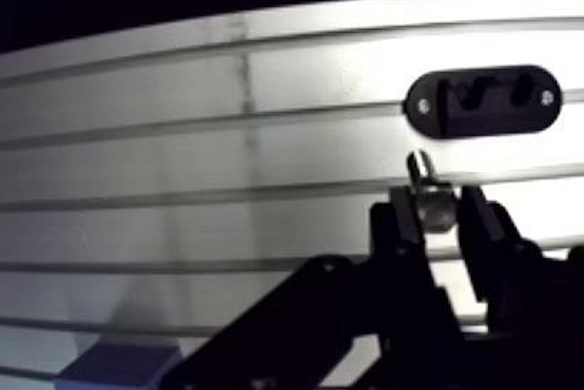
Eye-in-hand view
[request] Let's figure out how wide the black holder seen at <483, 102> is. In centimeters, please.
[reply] Around 4.4 centimeters across.
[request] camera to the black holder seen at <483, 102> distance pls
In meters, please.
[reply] The depth is 0.332 meters.
